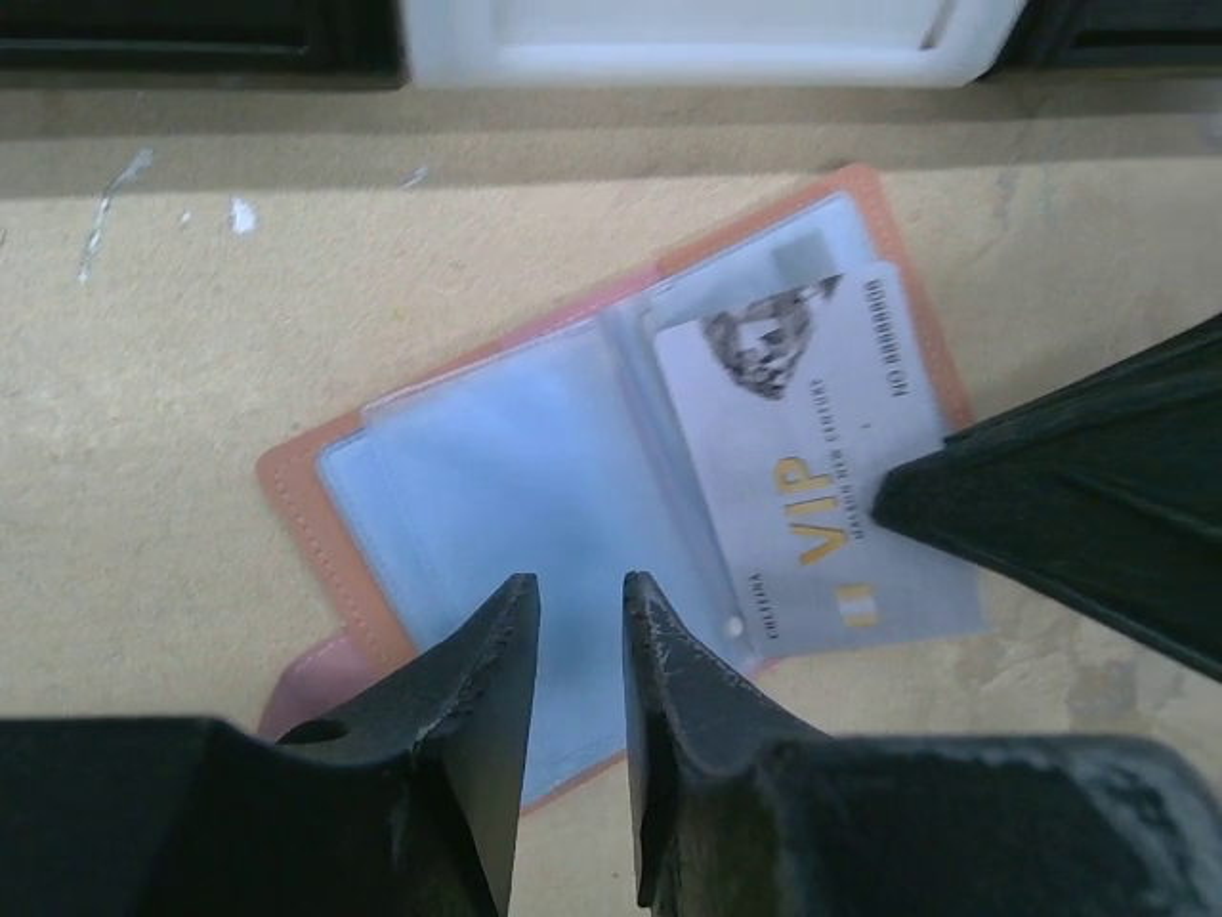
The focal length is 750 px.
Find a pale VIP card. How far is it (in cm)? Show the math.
Pixel: (799, 386)
Opposite edges: (772, 297), (876, 643)
Size in the image = sqrt((876 - 772)^2 + (643 - 297)^2) = 361 px
Real size ≈ 8.7 cm
Distance from the camera = focal length * real size / size in the image = 750 * 8.7 / 361 = 18.1 cm
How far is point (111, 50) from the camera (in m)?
0.121
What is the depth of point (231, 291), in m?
0.157
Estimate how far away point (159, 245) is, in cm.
15.3
